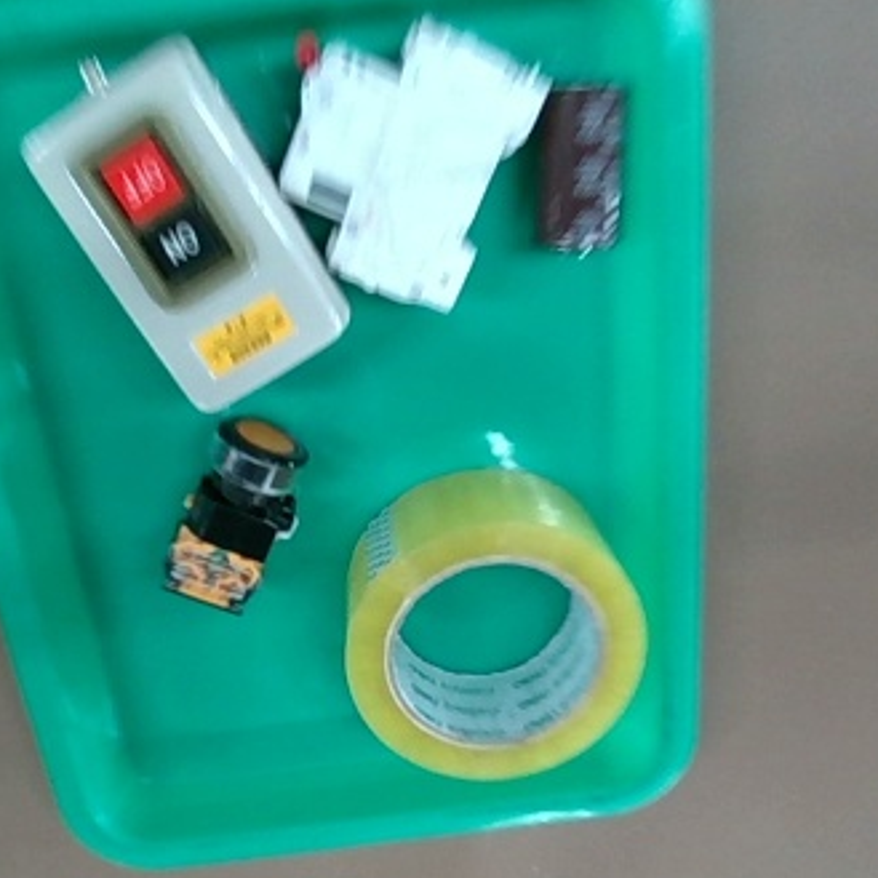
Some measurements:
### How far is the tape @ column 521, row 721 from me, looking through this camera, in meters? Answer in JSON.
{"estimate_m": 0.404}

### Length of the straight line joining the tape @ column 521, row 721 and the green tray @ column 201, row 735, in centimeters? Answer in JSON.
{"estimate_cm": 13.8}

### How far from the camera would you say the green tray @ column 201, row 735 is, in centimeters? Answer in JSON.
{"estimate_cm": 44.5}

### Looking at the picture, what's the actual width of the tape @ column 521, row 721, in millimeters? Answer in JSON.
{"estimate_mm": 107}

